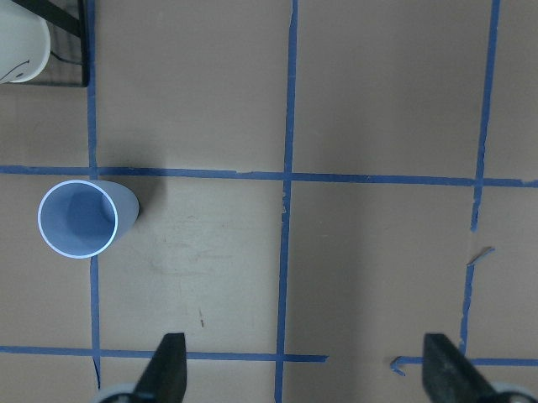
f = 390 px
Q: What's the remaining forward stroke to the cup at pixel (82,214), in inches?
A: about 11.7 inches
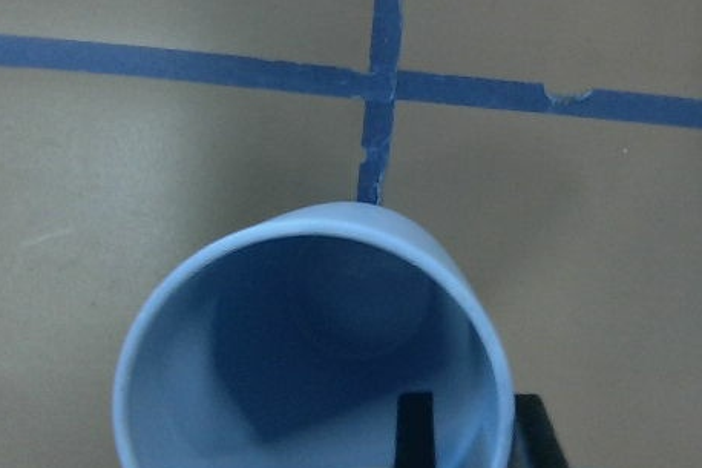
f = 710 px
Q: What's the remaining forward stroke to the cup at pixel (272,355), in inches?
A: about 2.0 inches
